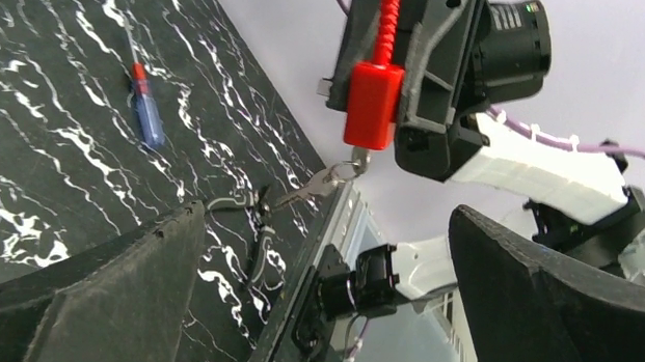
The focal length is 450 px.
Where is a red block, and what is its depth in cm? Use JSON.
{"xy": [374, 85], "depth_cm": 16.5}
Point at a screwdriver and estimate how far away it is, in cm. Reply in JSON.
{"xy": [145, 104], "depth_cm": 51.9}
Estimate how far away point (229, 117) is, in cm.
66.3
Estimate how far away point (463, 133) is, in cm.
36.2
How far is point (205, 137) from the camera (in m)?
0.605
